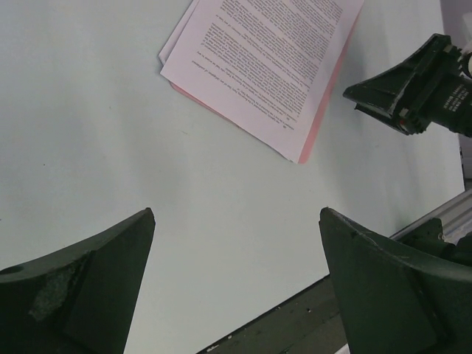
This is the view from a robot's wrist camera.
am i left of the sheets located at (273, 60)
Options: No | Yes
Yes
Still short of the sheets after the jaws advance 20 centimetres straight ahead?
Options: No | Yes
Yes
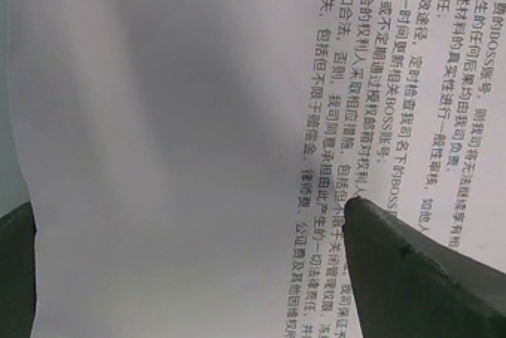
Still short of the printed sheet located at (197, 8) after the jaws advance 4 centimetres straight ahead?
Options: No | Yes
No
